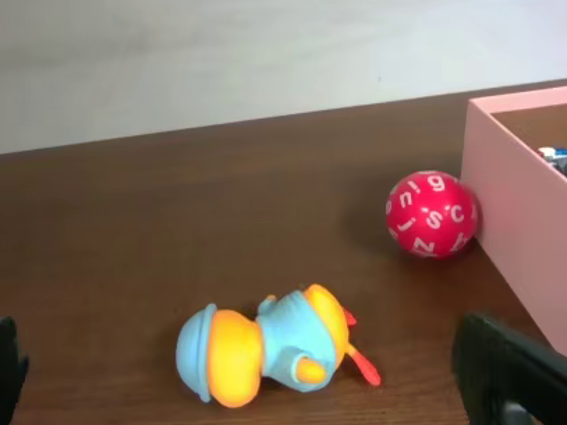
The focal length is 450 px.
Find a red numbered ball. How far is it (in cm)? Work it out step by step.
Location: (431, 204)
Edges: (386, 214), (477, 214)
Span in the image = 477 - 386 = 91 px
Actual span ≈ 6.3 cm
Depth = focal length · actual span / span in the image = 450 · 6.3 / 91 = 31.2 cm
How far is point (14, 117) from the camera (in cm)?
65.2
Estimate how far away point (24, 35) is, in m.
0.60
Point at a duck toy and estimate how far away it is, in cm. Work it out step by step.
Location: (289, 346)
Edges: (176, 361), (349, 334)
Span in the image = √((349 - 176)² + (361 - 334)²) = 175 px
Actual span ≈ 10.2 cm
Depth = focal length · actual span / span in the image = 450 · 10.2 / 175 = 26.2 cm
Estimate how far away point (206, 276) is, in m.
0.37
